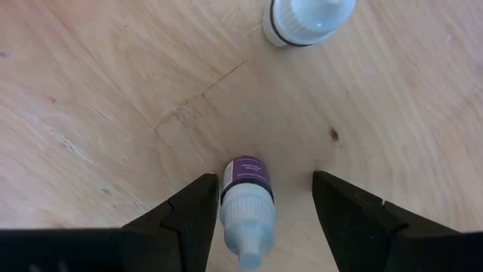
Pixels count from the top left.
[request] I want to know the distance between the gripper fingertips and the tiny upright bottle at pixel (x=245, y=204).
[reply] Roughly 28 mm.
